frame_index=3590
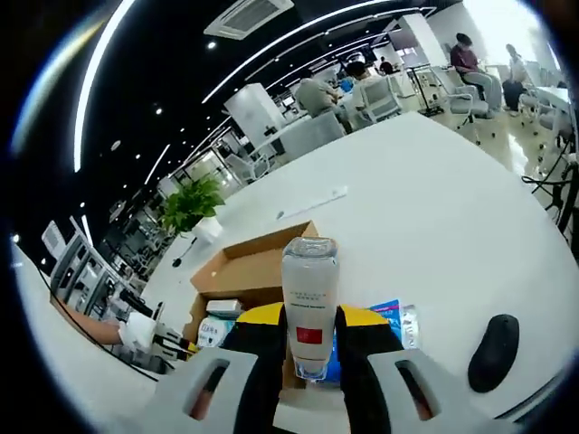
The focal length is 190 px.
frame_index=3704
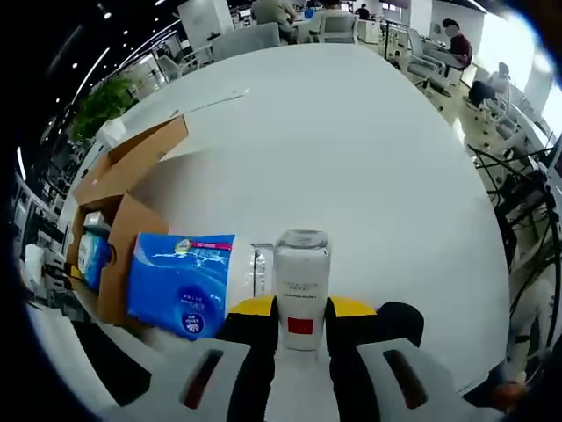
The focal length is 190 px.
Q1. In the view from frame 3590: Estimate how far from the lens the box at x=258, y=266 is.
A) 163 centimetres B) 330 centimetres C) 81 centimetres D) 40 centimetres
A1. D

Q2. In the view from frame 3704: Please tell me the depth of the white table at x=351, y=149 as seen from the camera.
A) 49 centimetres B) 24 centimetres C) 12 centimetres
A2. B

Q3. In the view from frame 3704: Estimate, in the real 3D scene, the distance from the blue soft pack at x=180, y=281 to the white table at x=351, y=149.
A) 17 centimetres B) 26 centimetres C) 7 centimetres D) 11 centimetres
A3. B

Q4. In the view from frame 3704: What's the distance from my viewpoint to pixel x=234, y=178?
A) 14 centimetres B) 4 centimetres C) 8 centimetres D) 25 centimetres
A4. D

